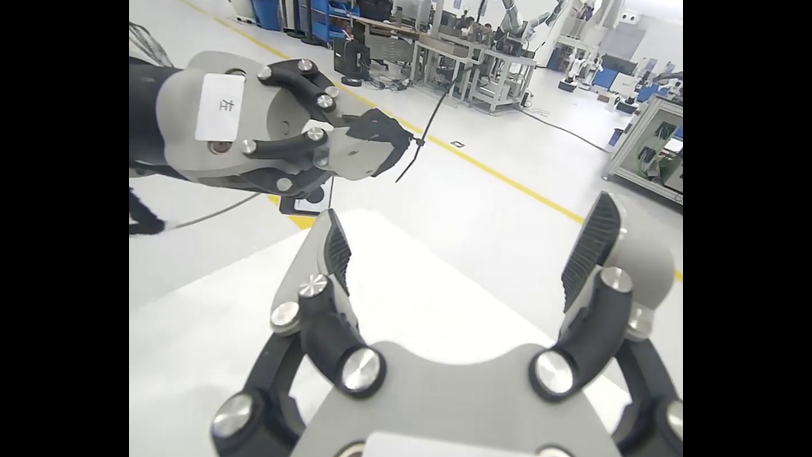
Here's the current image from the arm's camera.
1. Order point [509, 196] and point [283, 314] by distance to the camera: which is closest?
point [283, 314]
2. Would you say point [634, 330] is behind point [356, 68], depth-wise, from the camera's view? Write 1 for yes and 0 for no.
0
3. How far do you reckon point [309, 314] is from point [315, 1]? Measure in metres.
5.484 metres
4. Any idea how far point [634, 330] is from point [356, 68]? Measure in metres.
3.941 metres
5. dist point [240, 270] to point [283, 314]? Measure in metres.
0.409 metres
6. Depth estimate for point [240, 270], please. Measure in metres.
0.445 metres
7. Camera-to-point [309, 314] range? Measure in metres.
0.084 metres
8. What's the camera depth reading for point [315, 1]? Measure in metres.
3.931 metres
